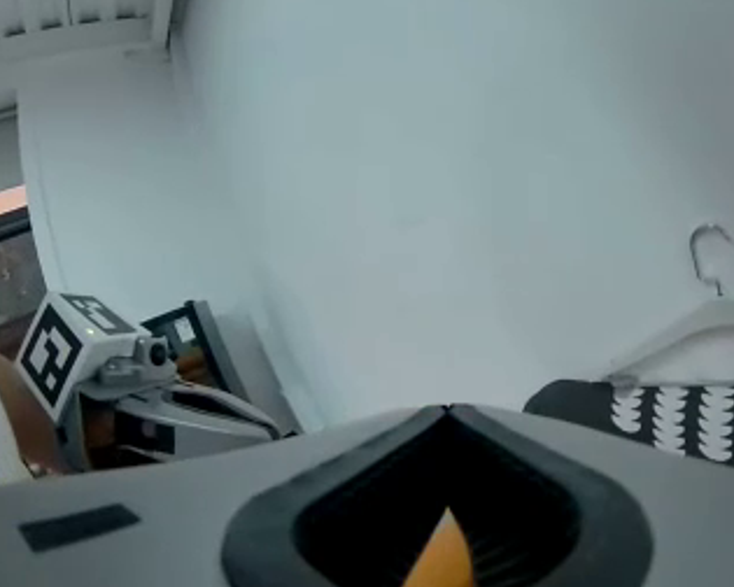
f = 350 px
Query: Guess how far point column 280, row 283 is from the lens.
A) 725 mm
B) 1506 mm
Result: B
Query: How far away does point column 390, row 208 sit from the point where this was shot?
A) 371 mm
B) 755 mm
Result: B
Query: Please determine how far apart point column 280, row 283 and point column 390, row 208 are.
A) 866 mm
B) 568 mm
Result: A
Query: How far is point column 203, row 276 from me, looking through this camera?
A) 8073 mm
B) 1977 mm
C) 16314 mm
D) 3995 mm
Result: B
